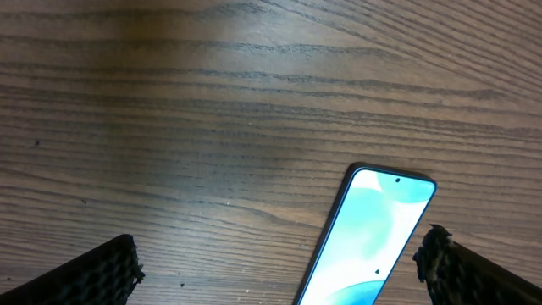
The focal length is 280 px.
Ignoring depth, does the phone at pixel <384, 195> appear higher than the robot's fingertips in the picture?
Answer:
yes
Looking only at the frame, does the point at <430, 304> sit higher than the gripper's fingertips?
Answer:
no
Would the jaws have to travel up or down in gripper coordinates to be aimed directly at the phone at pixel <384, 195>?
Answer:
down
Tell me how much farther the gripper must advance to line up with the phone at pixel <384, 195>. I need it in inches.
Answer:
3.9 inches
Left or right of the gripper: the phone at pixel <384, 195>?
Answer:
right
